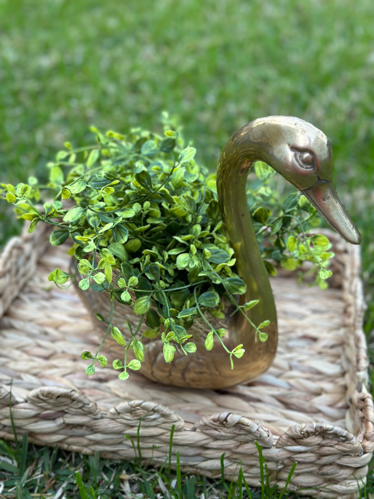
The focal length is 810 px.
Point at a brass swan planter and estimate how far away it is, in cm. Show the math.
Pixel: (233, 172)
Endpoints: (183, 385), (306, 122)
Span in pixels = √((306 − 183)² + (385 − 122)²) = 290 px
True span ≈ 22.8 cm
Depth = focal length × true span ÷ span in pixels = 810 × 22.8 ÷ 290 = 63.7 cm
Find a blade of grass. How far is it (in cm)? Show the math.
Pixel: (11, 414)
Endpoints: (10, 380), (16, 443)
Span in pixels = √((16 − 10)² + (443 − 380)²) = 63 px
True span ≈ 5.3 cm
Depth = focal length × true span ÷ span in pixels = 810 × 5.3 ÷ 63 = 68.1 cm
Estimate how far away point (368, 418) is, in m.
0.642
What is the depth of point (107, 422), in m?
0.648
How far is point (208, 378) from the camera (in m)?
0.681
